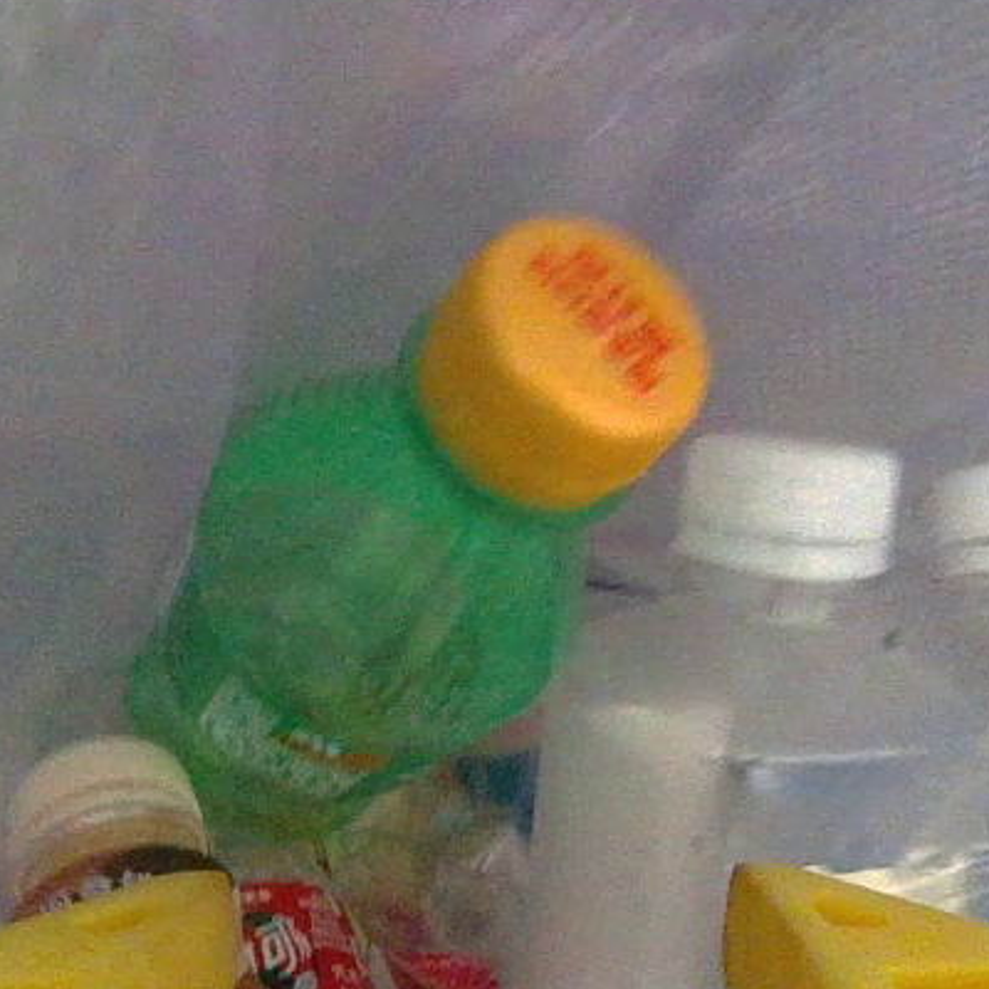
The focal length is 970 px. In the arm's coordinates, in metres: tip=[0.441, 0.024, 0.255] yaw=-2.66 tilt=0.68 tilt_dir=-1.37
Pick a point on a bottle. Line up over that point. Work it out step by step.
Bottle: pixel (377, 599)
Going straight down, the gripper lands at: (354, 832)
Offset right in the image ≈ -0.007 m, after correcting for the viewing angle (in raw pixels, the point is right of the landing spot)
Offset up in the image ≈ 0.035 m
Image right, in the arm's axes = (cos(yaw), sin(yaw)) = (cos(-2.66), sin(-2.66)) = (-0.886, -0.463)
Image up, in the arm's axes = (-sin(yaw), cos(yaw)) = (0.463, -0.886)
Move = offset right × image right + offset up × image up = -0.007 × (-0.886, -0.463) + 0.035 × (0.463, -0.886) = (0.022, -0.028) m
Goal = tip + move = (0.441, 0.024) + (0.022, -0.028) = (0.463, -0.004) m
Length of the move = √(0.022² + (-0.028)²) = 0.036 m
Lined up before the move (within 0.02 m)? 0.036 ≥ 0.02, so no
